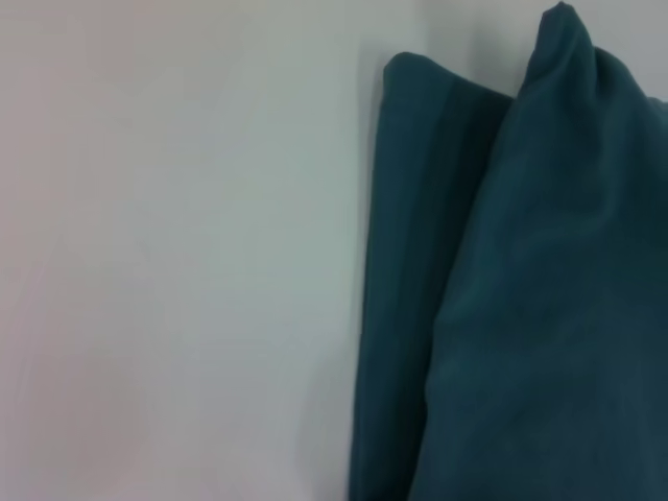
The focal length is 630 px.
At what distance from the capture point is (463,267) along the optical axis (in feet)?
0.81

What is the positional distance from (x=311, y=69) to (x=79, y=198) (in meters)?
0.10

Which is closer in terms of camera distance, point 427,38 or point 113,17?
point 113,17

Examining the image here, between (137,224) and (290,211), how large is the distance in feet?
0.18

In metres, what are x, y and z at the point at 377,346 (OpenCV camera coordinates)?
(0.018, 0.034, 0.233)

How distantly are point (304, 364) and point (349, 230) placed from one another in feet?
0.18

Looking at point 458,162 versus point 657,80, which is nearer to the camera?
point 458,162

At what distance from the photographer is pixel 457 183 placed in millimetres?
261

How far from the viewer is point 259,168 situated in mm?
230

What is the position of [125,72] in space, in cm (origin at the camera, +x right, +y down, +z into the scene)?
(-7.0, -6.3, 22.3)

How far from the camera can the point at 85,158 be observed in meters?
0.21

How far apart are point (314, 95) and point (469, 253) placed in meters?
0.09

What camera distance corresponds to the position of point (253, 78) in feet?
0.78

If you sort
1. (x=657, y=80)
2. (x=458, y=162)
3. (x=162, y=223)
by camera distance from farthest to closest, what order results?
(x=657, y=80), (x=458, y=162), (x=162, y=223)

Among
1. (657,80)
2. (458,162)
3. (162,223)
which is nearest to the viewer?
(162,223)

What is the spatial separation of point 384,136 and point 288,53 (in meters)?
0.05

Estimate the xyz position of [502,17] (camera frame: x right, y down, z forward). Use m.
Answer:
(0.082, -0.110, 0.299)

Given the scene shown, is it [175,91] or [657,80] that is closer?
[175,91]

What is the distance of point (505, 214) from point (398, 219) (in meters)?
0.05

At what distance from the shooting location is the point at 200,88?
8.98 inches

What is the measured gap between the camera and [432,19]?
282 millimetres

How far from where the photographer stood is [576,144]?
10.93 inches

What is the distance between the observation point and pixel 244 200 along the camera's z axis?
0.23 meters
